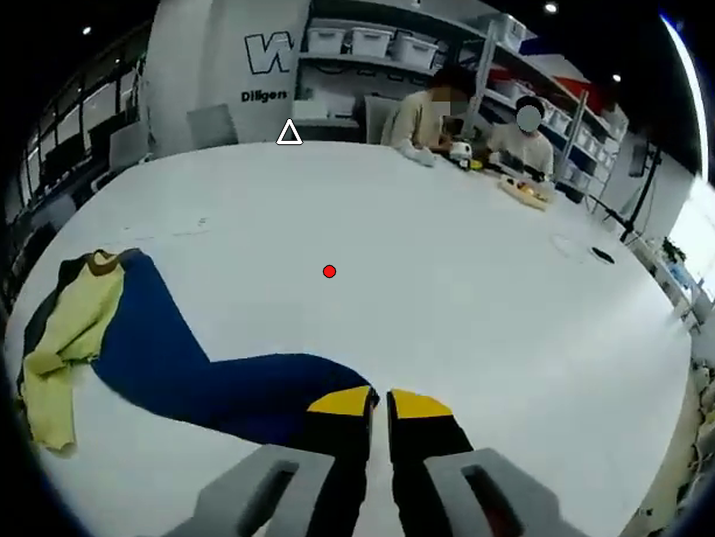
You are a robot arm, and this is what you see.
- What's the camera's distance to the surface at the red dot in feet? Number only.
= 0.9
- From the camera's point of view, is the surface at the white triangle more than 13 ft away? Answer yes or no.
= No
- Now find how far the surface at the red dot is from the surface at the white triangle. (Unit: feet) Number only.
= 5.9
